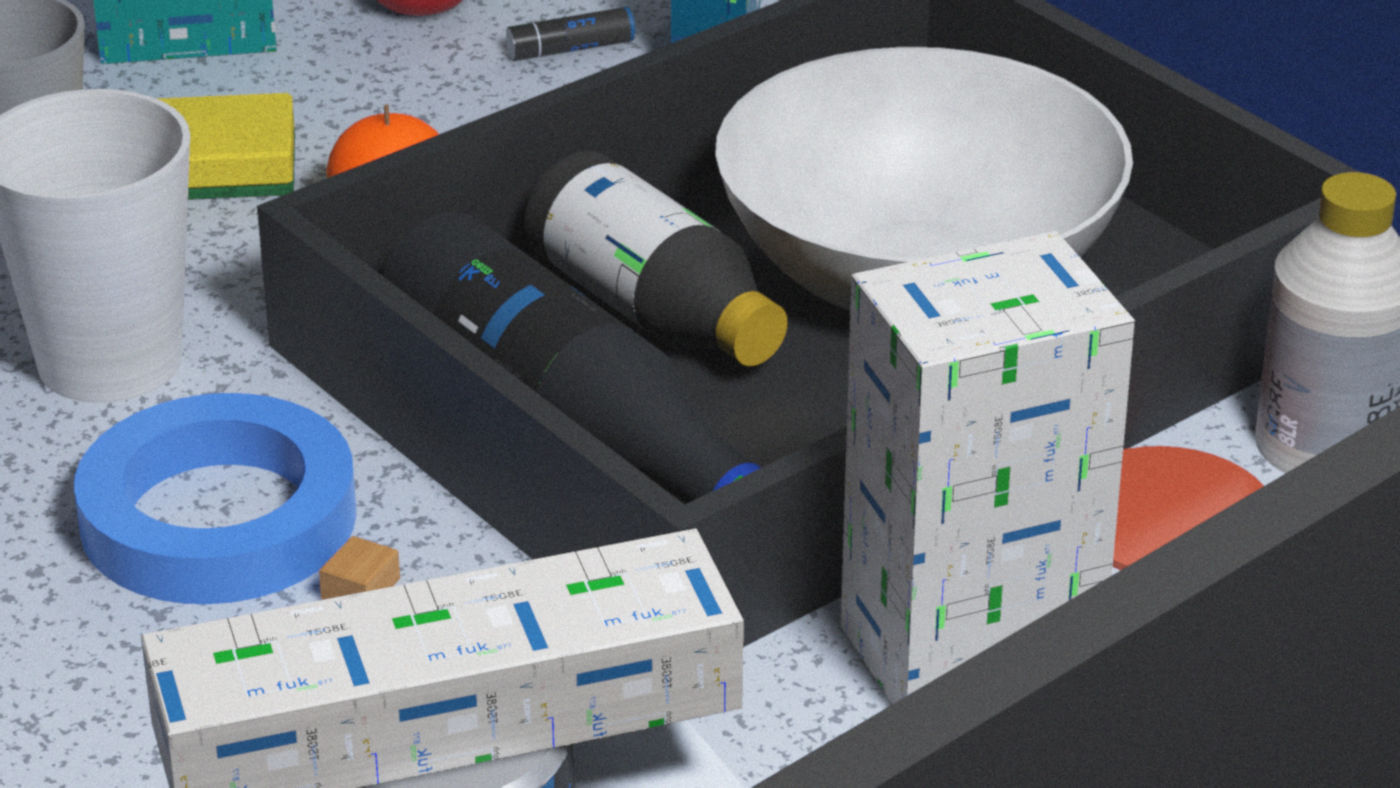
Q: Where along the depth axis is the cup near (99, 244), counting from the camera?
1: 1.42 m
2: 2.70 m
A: 1
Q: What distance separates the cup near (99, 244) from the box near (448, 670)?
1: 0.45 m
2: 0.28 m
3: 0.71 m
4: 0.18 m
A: 1
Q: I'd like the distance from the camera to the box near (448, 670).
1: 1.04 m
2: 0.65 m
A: 1
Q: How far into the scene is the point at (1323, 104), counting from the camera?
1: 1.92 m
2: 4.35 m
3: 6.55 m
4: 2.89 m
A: 4
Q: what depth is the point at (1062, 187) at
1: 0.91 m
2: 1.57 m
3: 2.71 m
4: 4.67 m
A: 2
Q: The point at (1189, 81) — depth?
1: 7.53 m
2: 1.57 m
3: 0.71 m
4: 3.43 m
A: 2
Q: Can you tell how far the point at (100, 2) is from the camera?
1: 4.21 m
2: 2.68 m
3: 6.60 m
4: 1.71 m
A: 4
